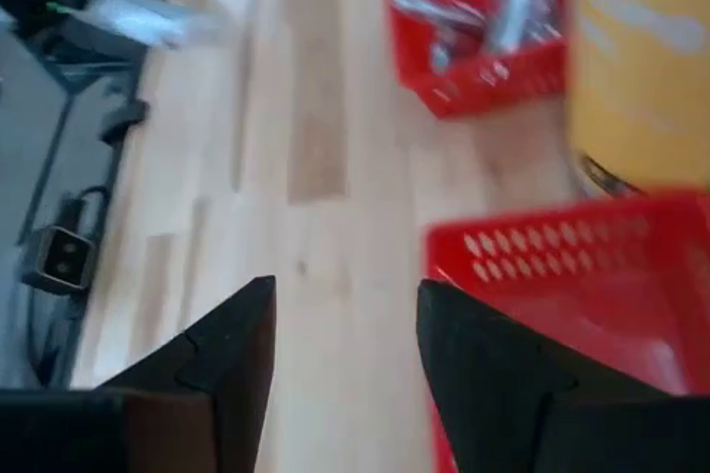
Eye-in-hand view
Query: To set a cup down as far from the yellow wipes cylinder at (x=668, y=45) as possible, which side of the image should it go on, right or left?
a: right
b: left
Result: b
Query: In the camera image, with column numbers increasing leftward, does the yellow wipes cylinder at (x=668, y=45) have a larger or smaller column number than the gripper?
a: larger
b: smaller
Result: b
